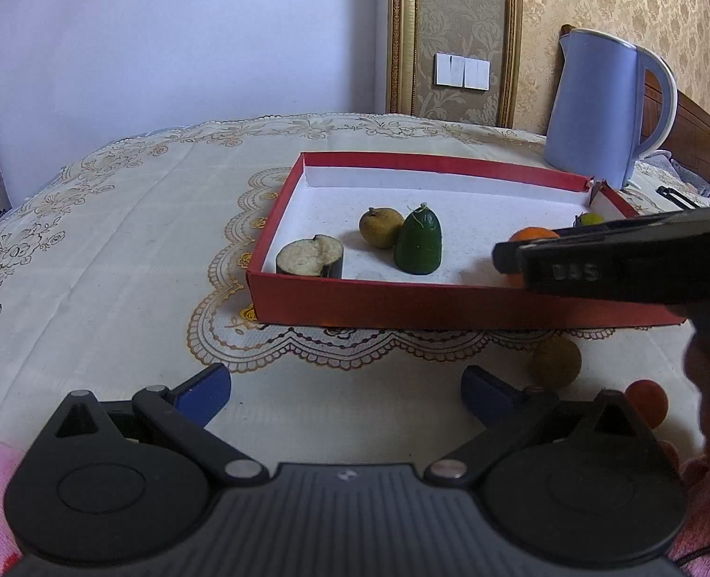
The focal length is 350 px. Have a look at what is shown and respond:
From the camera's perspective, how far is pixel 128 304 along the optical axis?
0.607 feet

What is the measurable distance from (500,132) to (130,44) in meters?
0.905

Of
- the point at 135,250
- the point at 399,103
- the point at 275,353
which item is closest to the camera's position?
the point at 275,353

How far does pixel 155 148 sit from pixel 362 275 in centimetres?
44.8

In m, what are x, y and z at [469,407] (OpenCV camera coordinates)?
(0.045, 0.047, 0.128)

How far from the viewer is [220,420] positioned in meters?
0.132

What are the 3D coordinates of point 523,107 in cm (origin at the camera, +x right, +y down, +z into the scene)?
(53.0, -56.2, 89.7)

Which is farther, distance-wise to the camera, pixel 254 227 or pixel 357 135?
pixel 357 135

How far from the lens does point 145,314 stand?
17.9 cm

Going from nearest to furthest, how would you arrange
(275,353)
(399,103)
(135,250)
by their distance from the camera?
(275,353) → (135,250) → (399,103)

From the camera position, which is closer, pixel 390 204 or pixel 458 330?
pixel 458 330

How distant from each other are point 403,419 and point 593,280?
0.298 feet

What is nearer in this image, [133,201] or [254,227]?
[254,227]

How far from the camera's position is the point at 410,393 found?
14.8 centimetres

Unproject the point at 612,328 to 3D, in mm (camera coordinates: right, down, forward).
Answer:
(163, 26, 177)

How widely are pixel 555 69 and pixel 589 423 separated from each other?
48.14 inches

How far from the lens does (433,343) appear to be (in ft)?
0.562

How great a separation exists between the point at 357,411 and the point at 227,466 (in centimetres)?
8.5

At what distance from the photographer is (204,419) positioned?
0.109 m

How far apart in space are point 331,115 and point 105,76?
0.656 meters

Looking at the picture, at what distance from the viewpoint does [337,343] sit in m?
0.169

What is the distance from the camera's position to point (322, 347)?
167 millimetres

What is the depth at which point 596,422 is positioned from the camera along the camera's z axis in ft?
0.220
